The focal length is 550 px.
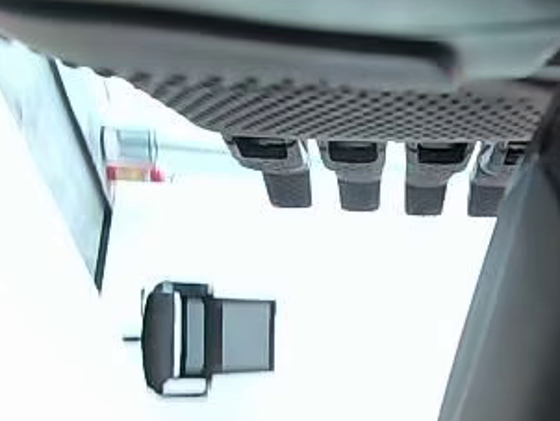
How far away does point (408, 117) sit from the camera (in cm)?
7.8

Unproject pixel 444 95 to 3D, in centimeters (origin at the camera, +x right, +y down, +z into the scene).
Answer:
(1.9, -1.3, 6.5)

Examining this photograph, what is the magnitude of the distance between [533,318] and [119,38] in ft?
0.156

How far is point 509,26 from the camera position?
1.86 inches

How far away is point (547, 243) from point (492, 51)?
0.018 meters

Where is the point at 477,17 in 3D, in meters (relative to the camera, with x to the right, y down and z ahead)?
(0.017, -0.016, 0.047)

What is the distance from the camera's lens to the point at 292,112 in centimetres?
8.2

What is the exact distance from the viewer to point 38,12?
59 millimetres

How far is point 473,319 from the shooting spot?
0.062 metres

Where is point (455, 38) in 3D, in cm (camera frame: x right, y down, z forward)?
(1.5, -1.5, 5.0)

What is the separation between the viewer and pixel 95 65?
0.221ft

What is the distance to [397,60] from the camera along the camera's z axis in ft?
0.176

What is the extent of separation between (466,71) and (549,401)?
33 millimetres

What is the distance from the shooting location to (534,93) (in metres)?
0.059

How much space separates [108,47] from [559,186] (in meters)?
0.045

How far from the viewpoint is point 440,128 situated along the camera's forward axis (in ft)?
0.242
